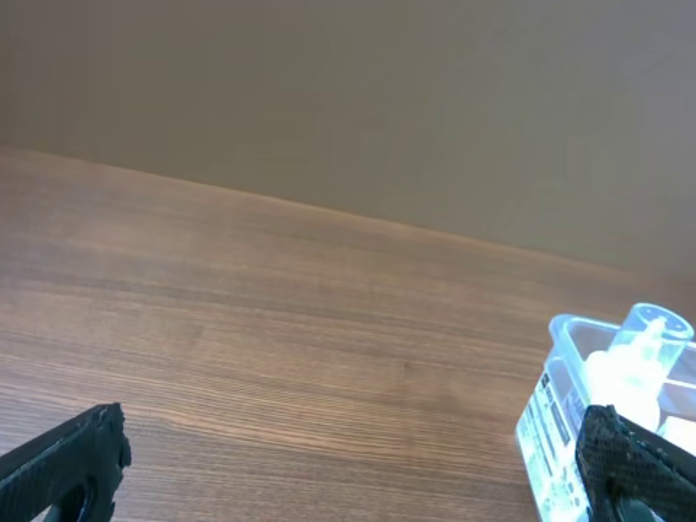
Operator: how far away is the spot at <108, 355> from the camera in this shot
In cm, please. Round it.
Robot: About 33 centimeters.
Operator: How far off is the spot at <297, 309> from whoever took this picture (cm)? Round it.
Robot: It's roughly 42 centimeters from the lens.
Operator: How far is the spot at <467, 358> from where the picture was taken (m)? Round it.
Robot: 0.41 meters.
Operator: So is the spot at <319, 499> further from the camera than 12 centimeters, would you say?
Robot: yes
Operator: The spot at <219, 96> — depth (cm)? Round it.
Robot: 56 centimeters, roughly.
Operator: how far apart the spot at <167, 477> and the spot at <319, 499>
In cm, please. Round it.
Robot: approx 9 centimeters
